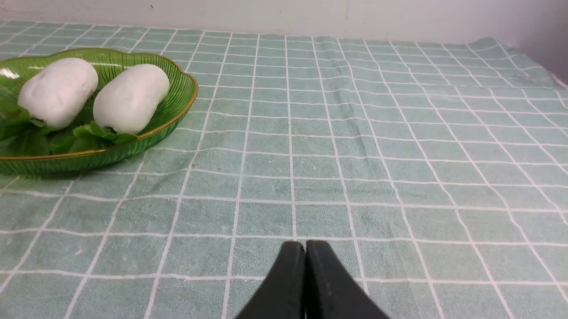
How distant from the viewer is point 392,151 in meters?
0.435

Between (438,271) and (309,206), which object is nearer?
(438,271)

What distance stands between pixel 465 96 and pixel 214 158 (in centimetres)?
37.3

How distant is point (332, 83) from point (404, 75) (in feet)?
0.405

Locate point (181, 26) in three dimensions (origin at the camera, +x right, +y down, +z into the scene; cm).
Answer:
(-20.0, -25.2, 72.6)

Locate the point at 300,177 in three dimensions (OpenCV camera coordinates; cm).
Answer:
(0.8, 1.0, 38.7)

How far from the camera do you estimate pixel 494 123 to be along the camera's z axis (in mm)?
506

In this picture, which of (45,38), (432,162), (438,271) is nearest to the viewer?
(438,271)

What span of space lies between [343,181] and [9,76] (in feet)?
1.304

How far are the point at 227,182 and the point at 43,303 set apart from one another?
16.8 cm

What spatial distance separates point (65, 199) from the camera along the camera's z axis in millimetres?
337

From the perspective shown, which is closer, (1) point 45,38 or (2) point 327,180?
(2) point 327,180

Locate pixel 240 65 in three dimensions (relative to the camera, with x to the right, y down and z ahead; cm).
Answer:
(-7.9, -15.3, 60.5)

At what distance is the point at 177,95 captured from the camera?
447mm

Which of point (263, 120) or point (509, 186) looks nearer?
point (509, 186)

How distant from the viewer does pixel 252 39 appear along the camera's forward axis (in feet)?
2.318

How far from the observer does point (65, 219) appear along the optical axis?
12.53 inches

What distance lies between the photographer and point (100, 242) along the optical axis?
0.302m

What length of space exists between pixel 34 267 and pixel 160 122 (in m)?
0.191

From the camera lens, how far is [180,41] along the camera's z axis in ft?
2.191

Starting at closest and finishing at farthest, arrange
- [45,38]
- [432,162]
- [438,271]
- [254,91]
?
[438,271], [432,162], [254,91], [45,38]

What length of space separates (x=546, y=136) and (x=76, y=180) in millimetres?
516

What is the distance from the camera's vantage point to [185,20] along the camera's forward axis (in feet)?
2.361
